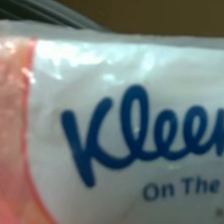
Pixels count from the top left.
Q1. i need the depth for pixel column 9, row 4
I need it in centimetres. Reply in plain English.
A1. It's roughly 31.1 centimetres from the lens.

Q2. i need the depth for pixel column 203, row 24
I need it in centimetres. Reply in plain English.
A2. It's roughly 45.6 centimetres from the lens.

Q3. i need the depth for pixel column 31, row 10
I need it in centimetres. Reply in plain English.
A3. It's roughly 30.8 centimetres from the lens.

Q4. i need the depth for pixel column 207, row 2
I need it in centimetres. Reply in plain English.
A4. It's roughly 42.0 centimetres from the lens.

